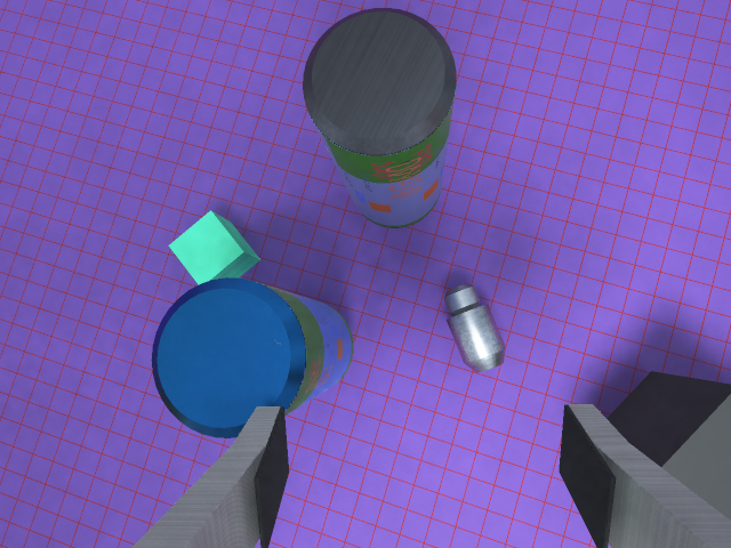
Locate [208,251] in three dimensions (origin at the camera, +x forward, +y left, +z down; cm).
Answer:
(28.5, 8.5, -1.2)

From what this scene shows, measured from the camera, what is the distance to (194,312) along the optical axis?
174mm

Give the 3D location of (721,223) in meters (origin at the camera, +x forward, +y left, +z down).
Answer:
(0.288, -0.195, -0.028)

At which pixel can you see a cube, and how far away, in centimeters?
(214, 250), 28.4 centimeters

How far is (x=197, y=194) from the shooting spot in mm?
321

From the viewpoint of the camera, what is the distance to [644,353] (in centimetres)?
28.5

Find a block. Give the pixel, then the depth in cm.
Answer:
[683, 432], 21.2 cm

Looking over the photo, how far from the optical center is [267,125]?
0.32 m

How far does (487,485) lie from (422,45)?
22.6 cm

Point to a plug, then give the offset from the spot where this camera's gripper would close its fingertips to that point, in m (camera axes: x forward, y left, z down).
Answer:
(474, 329), offset (0.108, -0.039, -0.023)

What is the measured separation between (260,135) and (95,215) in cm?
11.5

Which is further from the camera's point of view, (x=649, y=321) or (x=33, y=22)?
(x=33, y=22)

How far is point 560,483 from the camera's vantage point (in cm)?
28.2

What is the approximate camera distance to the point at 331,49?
0.18m

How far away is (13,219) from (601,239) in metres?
0.36

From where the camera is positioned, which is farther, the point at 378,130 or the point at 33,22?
the point at 33,22

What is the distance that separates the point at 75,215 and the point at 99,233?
20mm

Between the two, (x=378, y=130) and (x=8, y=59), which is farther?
(x=8, y=59)

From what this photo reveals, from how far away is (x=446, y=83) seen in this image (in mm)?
174

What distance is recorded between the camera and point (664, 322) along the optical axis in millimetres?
285

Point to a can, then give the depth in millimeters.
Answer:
(246, 353), 170 millimeters
